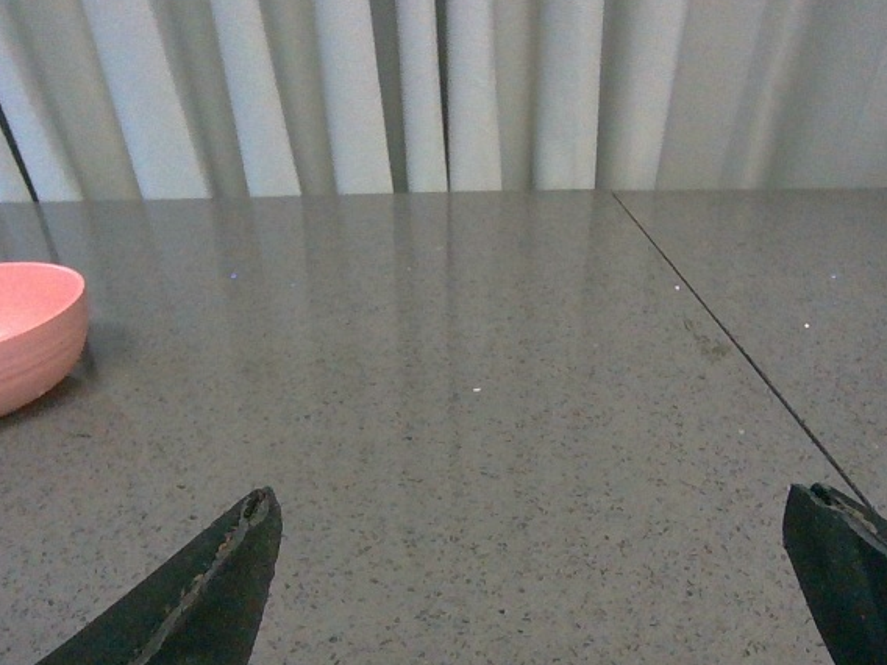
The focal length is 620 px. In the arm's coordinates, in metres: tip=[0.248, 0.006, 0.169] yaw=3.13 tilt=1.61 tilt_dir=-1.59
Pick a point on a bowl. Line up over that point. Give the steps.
Bowl: pixel (10, 347)
Spot straight below the gripper: below the image
Gap right in the image ≈ -0.226 m
Gap up in the image ≈ 0.184 m
Image right, in the arm's axes = (cos(yaw), sin(yaw)) = (cos(3.13), sin(3.13)) = (-1.000, 0.012)
Image up, in the arm's axes = (-sin(yaw), cos(yaw)) = (-0.012, -1.000)
Move = gap right × image right + gap up × image up = -0.226 × (-1.000, 0.012) + 0.184 × (-0.012, -1.000) = (0.224, -0.187) m
Goal = tip + move = (0.248, 0.006) + (0.224, -0.187) = (0.472, -0.181) m
Length of the move = √(0.224² + (-0.187)²) = 0.292 m
Lined up before moving (within 0.02 m)? 0.292 ≥ 0.02, so no
